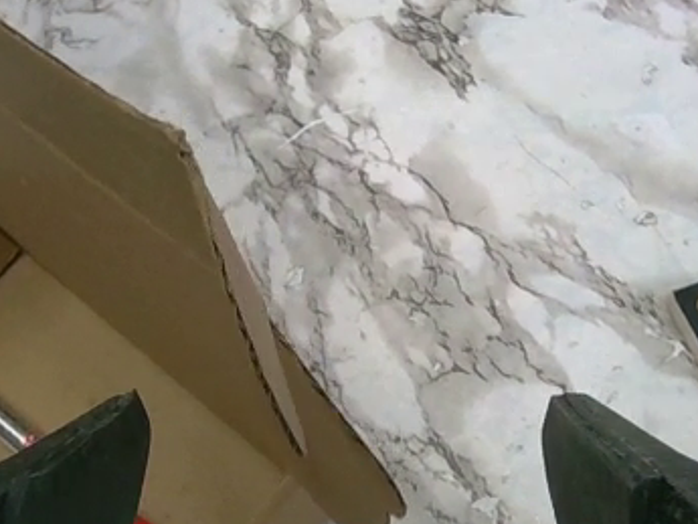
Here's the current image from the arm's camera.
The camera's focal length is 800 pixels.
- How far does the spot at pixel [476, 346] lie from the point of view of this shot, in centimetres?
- Close to 30.1 centimetres.
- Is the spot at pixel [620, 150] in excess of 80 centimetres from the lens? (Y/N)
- N
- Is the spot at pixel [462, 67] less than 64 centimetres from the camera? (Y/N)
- Y
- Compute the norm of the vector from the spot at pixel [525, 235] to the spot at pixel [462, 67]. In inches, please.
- approx 3.9 inches
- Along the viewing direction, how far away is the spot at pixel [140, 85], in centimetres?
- Around 41.5 centimetres.
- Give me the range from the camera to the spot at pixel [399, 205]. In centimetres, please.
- It's roughly 34.3 centimetres from the lens.
